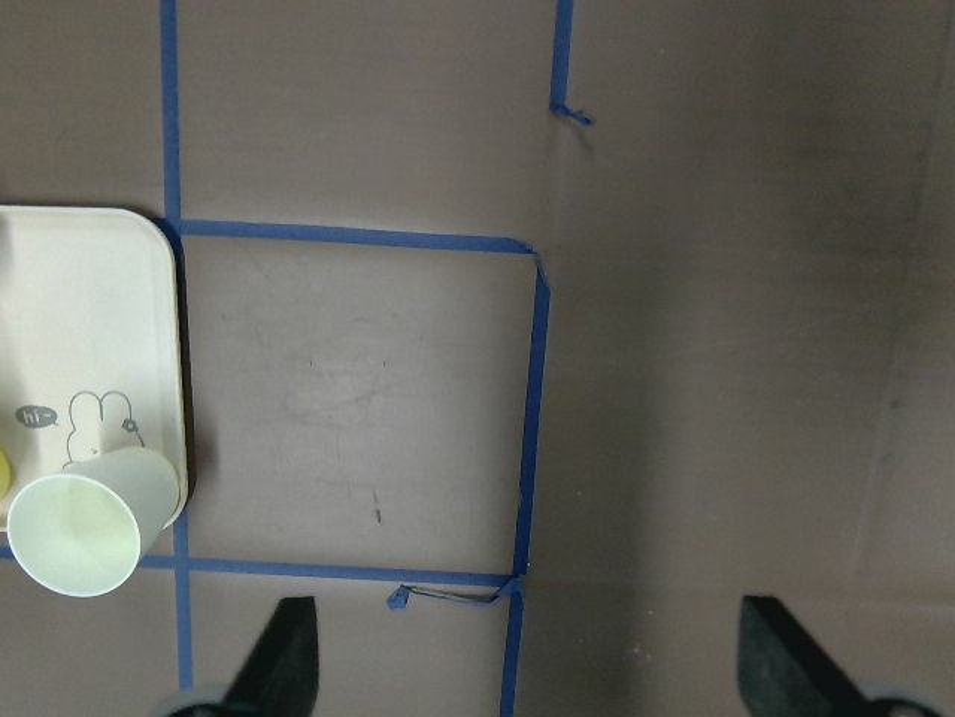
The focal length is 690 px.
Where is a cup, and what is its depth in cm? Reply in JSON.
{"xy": [84, 523], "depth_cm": 45.2}
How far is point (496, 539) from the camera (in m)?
0.487
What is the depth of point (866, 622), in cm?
50.2
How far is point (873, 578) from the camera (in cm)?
49.4
